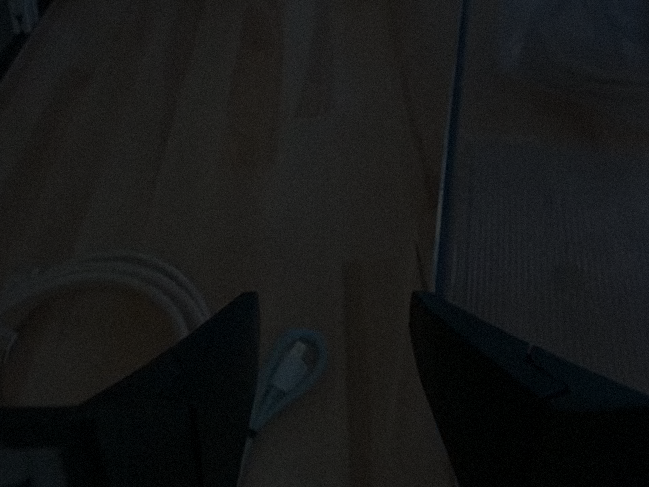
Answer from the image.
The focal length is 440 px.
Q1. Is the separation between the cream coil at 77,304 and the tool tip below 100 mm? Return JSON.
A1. {"result": false}

